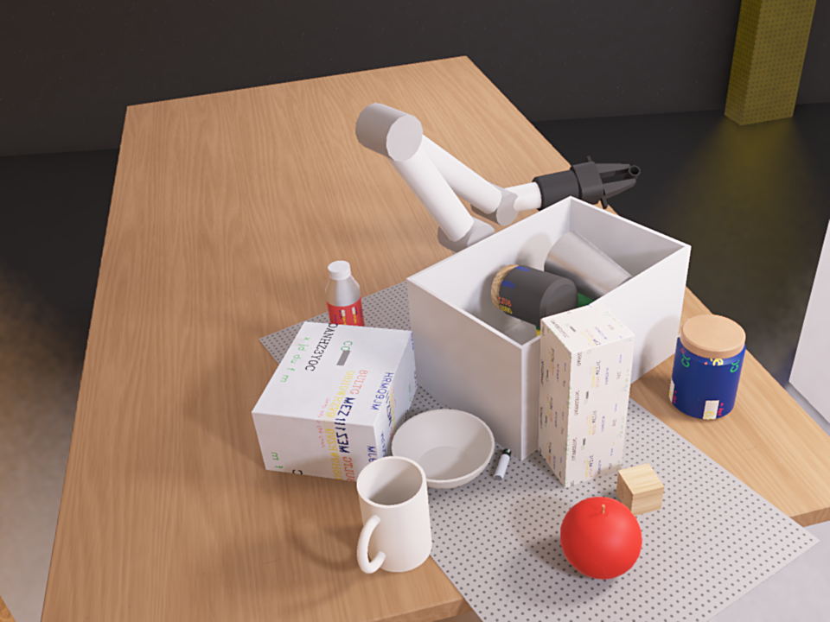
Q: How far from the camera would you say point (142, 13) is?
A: The camera is 362.4 cm from point (142, 13).
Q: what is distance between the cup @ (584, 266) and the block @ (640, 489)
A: I get 29.2 cm.
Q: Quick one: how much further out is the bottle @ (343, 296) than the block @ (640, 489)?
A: Just about 25.3 cm.
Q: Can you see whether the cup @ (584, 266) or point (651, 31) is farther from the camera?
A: Point (651, 31) sits farther back.
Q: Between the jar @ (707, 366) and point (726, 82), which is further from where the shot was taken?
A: Point (726, 82), by depth.
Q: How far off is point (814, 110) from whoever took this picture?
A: Roughly 376.9 cm.
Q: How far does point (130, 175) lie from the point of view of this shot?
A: Approximately 173.5 cm.
